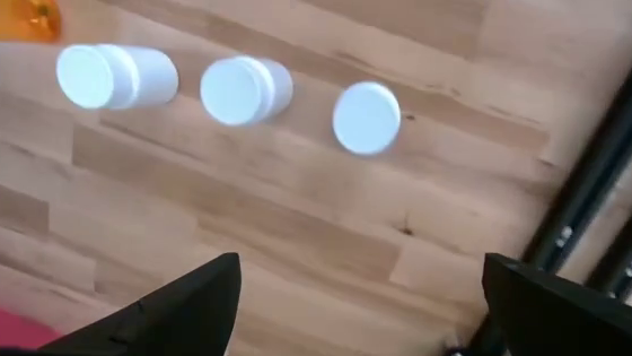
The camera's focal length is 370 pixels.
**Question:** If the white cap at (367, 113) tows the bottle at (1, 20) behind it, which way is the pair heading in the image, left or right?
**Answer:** right

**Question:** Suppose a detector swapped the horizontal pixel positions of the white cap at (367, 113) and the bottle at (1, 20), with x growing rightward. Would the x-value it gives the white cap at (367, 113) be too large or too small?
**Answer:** too small

